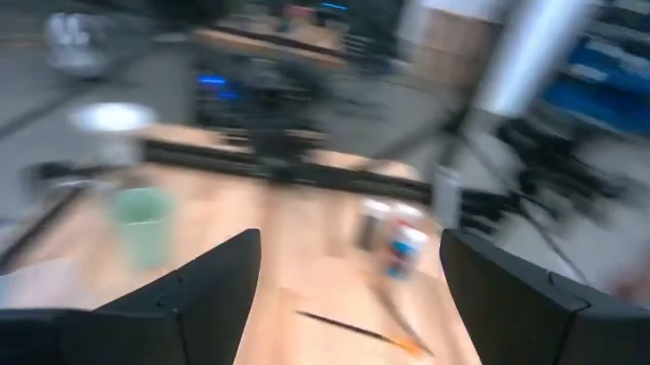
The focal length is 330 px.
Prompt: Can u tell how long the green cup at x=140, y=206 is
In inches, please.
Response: 4.8 in

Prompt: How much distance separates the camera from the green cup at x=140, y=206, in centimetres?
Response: 49.7 cm

